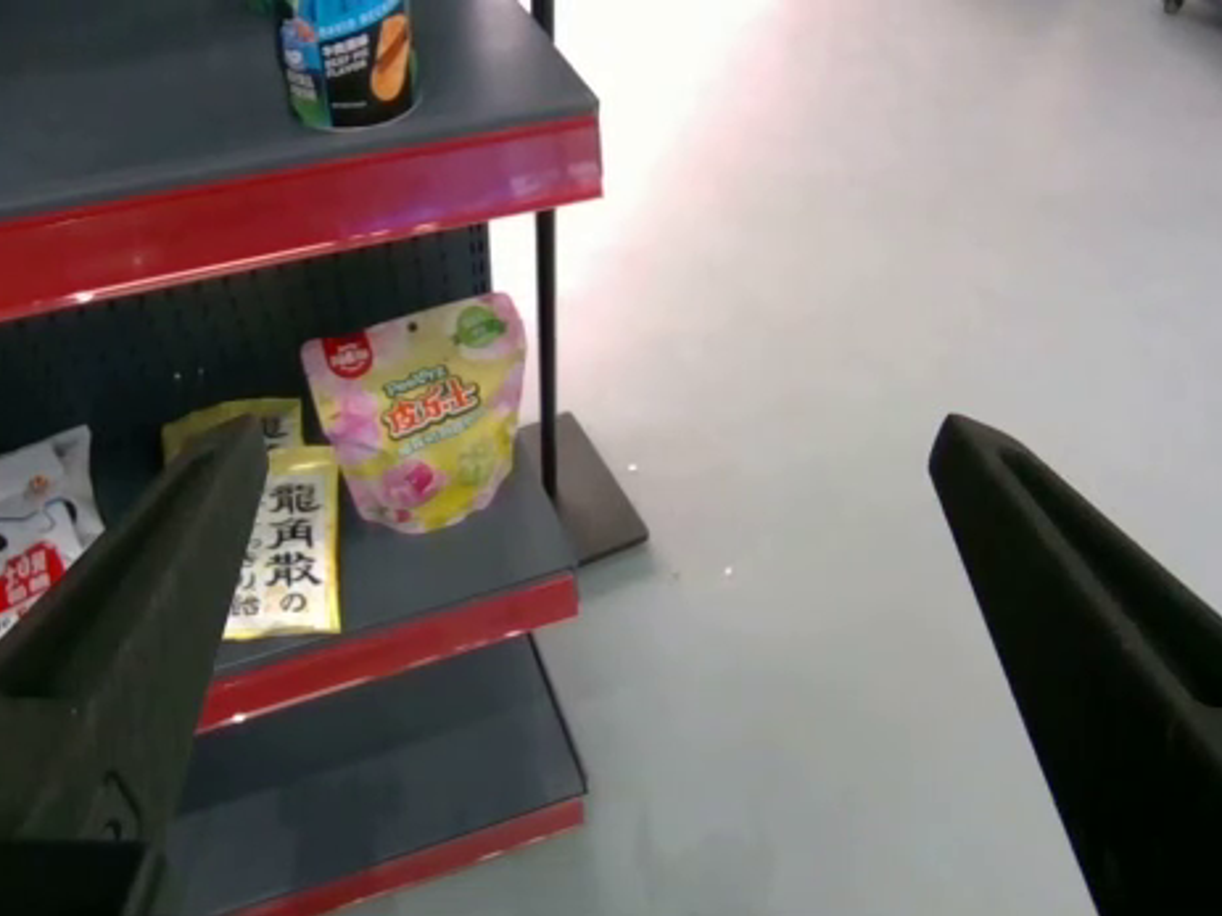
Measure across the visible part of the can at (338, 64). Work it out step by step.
Physical size ≈ 6.1 cm
Edge pixels: (283, 64), (415, 64)
Size in the image = 415 − 283 = 132 px
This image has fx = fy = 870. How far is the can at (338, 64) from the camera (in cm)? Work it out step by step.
Depth = focal length × physical size ÷ size in the image = 870 × 6.1 ÷ 132 = 40.2 cm
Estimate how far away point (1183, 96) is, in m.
2.413
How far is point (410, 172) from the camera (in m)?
0.419
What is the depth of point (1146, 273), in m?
1.975
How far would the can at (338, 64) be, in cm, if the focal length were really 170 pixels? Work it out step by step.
Depth = focal length × physical size ÷ size in the image = 170 × 6.1 ÷ 132 = 7.9 cm
